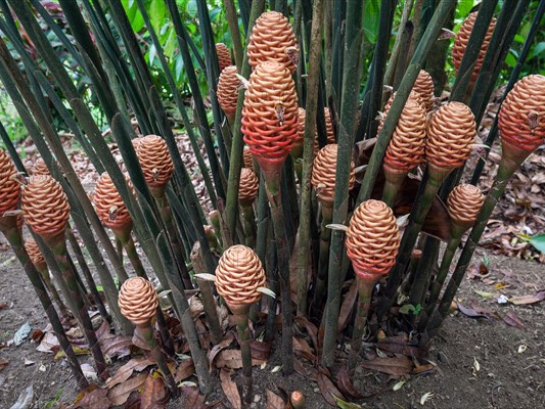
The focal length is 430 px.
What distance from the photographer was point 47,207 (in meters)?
0.90

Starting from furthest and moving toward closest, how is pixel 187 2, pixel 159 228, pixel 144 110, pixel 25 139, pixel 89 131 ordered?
pixel 25 139
pixel 187 2
pixel 144 110
pixel 159 228
pixel 89 131

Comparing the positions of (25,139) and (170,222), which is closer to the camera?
(170,222)

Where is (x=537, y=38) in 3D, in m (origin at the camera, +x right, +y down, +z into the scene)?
(2.47, -1.55, 4.06)

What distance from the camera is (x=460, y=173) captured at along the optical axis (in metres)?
1.18

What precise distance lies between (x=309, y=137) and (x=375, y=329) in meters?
0.72

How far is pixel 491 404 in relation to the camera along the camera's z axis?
4.08 feet

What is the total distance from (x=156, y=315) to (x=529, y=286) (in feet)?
5.35

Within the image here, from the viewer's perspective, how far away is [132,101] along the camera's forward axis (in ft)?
3.73

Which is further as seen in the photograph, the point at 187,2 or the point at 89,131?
the point at 187,2

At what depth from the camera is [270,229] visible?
3.83 ft

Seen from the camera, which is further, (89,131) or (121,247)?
(121,247)

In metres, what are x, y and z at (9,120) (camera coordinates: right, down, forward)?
(-3.14, -1.01, 5.09)

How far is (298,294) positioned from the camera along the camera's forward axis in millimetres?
1246

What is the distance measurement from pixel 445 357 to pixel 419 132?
2.82 feet

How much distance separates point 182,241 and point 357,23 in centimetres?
103

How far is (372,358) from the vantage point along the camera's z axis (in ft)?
4.29

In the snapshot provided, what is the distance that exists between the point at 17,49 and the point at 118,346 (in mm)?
860

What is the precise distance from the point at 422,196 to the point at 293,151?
13.3 inches

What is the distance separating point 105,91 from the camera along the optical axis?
2.71ft

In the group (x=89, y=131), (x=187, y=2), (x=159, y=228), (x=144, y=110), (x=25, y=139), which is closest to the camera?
(x=89, y=131)

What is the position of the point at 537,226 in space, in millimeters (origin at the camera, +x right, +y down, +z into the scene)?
(1554, 129, 2556)

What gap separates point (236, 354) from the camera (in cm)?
126
